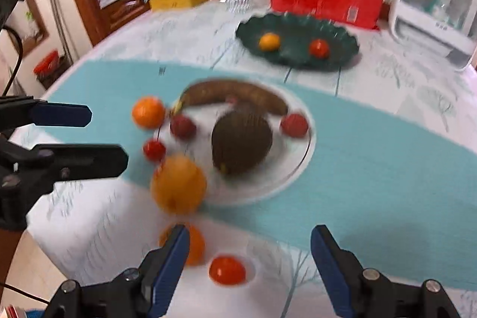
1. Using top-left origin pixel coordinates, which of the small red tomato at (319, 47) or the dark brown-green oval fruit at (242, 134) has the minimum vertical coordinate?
the small red tomato
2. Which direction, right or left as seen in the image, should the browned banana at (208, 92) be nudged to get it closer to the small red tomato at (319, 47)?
right
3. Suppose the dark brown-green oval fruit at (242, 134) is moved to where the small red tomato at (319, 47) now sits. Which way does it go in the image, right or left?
right
